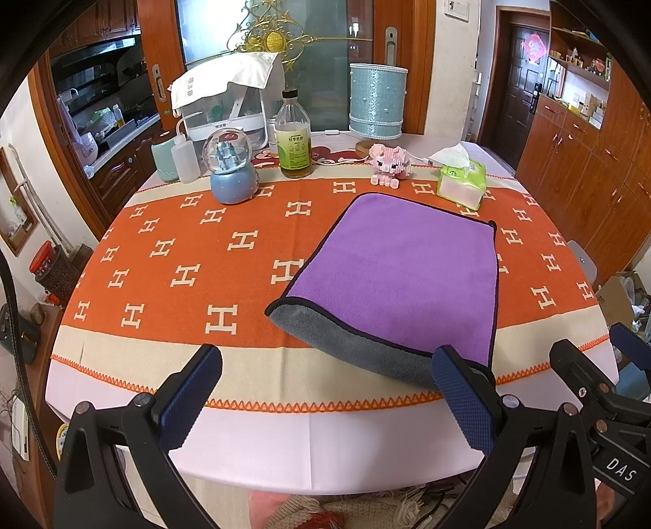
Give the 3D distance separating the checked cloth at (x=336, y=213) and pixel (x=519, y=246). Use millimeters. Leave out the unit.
can't see any checked cloth
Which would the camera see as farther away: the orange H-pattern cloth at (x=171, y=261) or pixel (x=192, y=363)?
orange H-pattern cloth at (x=171, y=261)
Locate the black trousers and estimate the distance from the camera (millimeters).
black trousers not found
